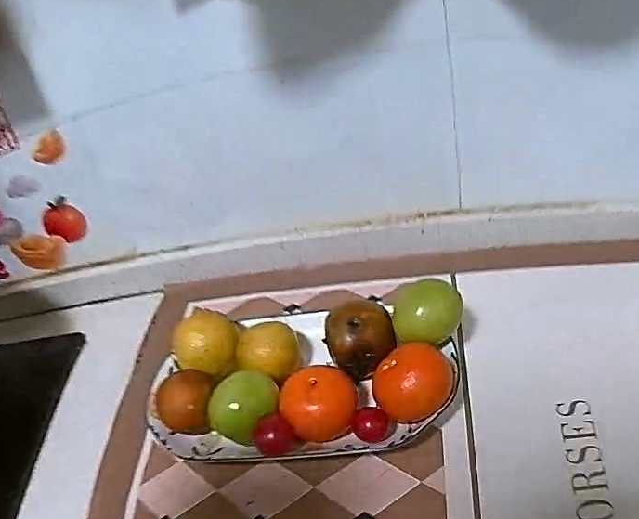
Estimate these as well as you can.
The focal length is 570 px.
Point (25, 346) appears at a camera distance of 25.5 in.
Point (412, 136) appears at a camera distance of 21.0 in.
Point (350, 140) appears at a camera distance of 21.4 in.
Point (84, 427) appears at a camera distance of 20.5 in.
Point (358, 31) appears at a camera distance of 18.7 in.
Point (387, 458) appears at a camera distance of 16.6 in.
